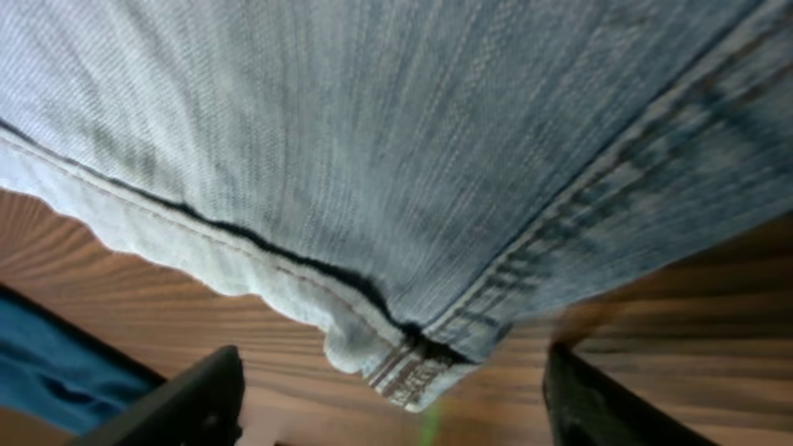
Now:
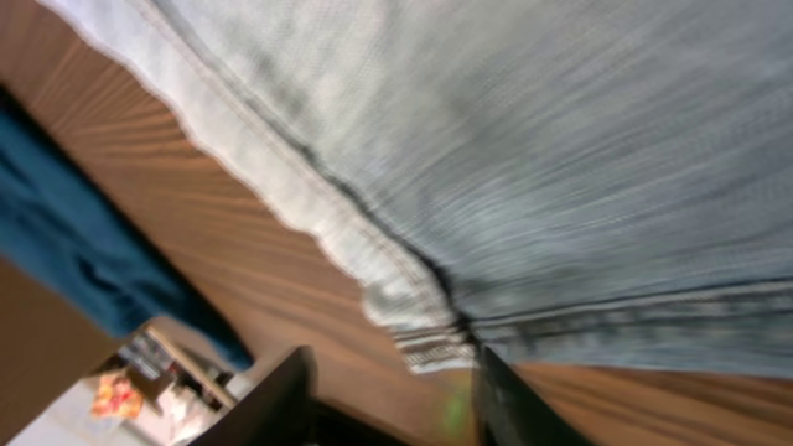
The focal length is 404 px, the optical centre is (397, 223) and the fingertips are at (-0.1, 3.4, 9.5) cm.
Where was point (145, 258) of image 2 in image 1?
[103, 361]
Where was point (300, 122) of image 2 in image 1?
[159, 179]
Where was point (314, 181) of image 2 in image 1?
[206, 233]
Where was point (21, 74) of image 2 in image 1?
out of view
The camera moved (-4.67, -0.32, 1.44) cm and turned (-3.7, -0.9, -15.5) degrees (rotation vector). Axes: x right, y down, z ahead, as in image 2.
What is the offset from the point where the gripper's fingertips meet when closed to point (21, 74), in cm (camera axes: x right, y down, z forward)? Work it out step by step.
In image 1: out of view, so can't triangulate
Depth: about 20.7 cm
Right of the camera: about -19.5 cm
Down from the camera: about -7.7 cm
From the fingertips = (right, down, depth) - fingertips = (-19.5, -7.7, 20.7) - (-0.1, 3.4, 9.5) = (-19.4, -11.1, 11.2) cm
Would closing now pinch that exact spot? no
